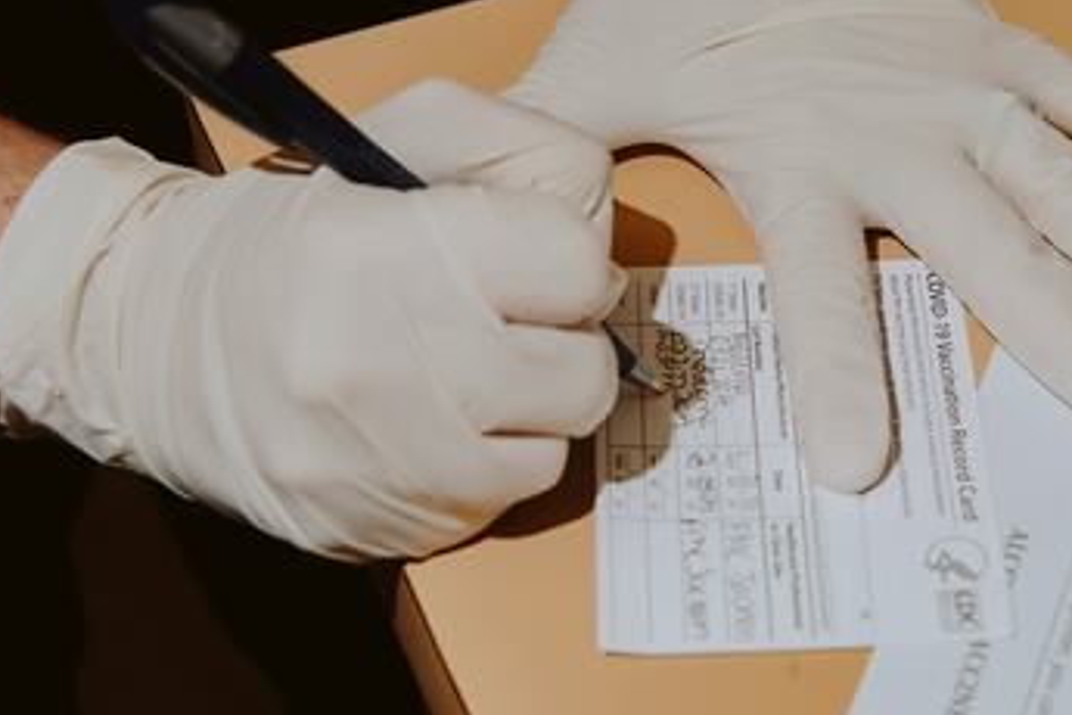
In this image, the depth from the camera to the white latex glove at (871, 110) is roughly 46.0 centimetres.
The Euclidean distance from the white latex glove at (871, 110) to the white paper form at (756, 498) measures 11.3 centimetres.
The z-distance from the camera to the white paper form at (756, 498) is 39.8 centimetres.
